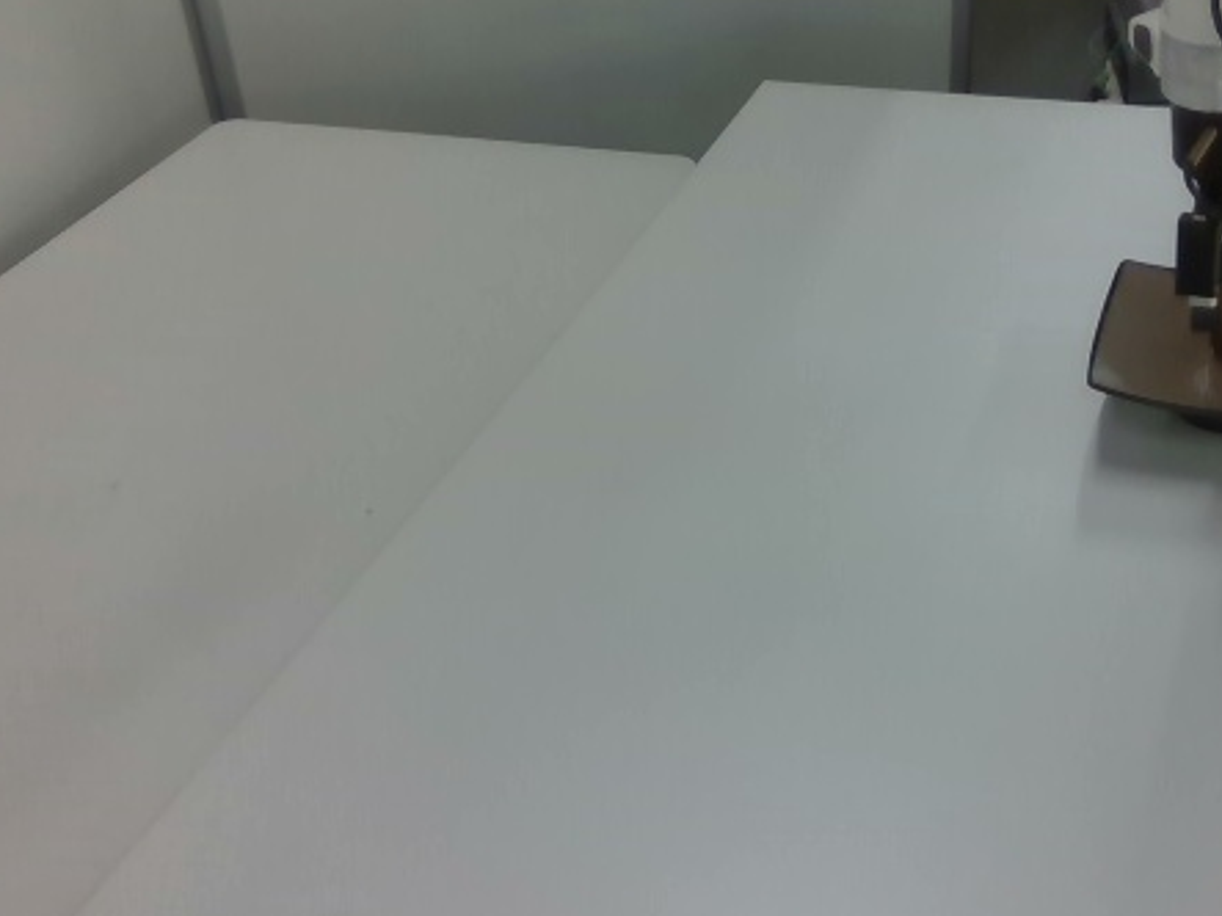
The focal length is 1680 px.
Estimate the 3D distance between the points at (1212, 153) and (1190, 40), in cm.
8.4
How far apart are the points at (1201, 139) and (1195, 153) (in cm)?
1.2
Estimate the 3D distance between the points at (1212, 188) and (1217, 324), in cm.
10.4
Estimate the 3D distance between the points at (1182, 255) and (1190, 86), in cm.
11.5
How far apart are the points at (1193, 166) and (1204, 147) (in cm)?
1.9
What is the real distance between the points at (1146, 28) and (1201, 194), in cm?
11.8
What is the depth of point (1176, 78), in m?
1.101
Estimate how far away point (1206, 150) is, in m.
1.125
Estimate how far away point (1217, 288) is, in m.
1.156
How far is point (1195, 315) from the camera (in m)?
1.194
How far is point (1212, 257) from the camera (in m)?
1.138
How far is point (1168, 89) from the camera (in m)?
1.117
